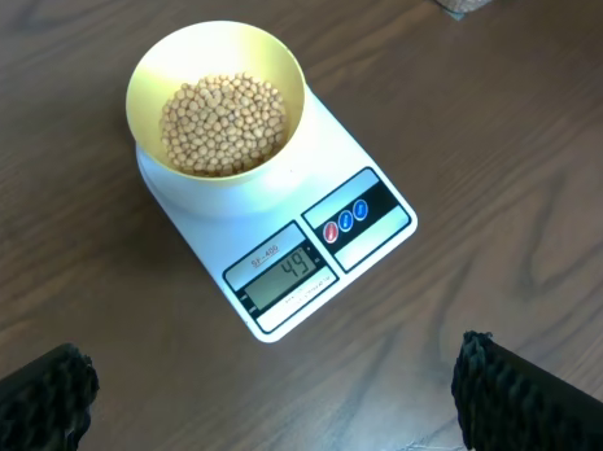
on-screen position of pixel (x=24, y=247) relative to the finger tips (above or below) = above
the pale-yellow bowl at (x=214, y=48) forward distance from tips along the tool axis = 259 mm
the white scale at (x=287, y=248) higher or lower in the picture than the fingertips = higher
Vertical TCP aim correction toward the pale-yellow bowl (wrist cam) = up
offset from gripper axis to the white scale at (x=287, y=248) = right: 10 mm; down: 84 mm
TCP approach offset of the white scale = 199 mm
